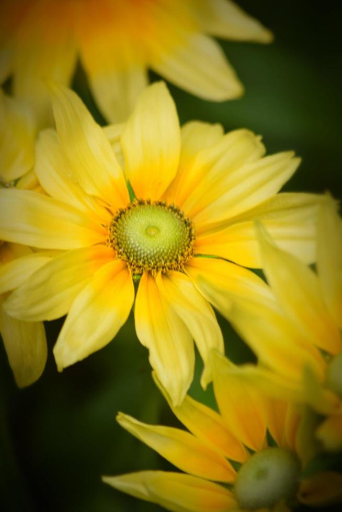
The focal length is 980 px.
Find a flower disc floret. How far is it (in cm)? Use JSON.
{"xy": [151, 237], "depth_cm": 24.9}
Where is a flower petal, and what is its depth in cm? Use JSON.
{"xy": [164, 339], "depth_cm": 23.6}
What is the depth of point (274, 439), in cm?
23.3
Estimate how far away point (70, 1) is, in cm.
27.6
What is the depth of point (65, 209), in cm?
25.2
